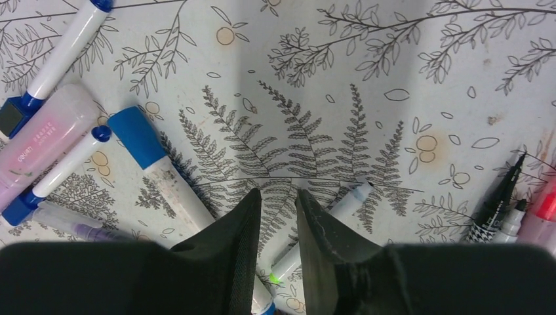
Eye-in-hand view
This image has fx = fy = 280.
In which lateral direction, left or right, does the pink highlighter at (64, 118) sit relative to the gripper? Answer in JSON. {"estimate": "left"}
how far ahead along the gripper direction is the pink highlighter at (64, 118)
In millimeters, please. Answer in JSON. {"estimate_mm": 30}
